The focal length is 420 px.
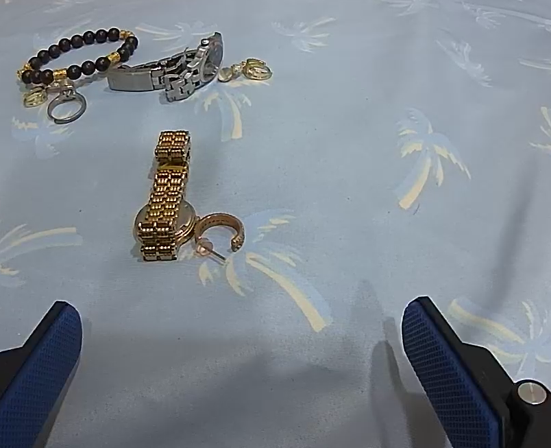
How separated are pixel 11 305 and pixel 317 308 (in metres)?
0.10

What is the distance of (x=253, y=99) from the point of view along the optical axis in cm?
19.7

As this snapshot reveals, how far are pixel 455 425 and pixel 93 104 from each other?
0.20 m

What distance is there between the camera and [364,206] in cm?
15.9

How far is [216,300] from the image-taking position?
0.429 feet

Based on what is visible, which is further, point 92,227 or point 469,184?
point 469,184

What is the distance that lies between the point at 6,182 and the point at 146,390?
0.365 ft

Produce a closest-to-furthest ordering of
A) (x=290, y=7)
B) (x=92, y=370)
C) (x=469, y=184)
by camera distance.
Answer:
(x=92, y=370), (x=469, y=184), (x=290, y=7)

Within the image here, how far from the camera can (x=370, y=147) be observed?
180mm

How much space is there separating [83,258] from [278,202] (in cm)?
7.4

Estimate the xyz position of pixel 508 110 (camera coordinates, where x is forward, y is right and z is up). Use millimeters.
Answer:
(206, 133, 61)

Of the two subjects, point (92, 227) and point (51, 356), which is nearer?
point (51, 356)

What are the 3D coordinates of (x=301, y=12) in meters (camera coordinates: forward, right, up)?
(0.262, 0.020, 0.143)

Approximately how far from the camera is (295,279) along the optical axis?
13.8cm

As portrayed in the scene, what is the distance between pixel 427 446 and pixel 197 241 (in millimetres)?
101

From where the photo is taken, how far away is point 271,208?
0.510 feet

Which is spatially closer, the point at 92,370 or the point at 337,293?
the point at 92,370

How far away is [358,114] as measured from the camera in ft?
0.64

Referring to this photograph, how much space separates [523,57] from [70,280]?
0.31m

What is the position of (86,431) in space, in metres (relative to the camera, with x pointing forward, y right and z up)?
(0.101, -0.052, -0.060)

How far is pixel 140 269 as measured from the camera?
0.14 metres

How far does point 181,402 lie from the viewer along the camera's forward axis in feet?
0.36

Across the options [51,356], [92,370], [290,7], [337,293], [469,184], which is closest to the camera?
[51,356]
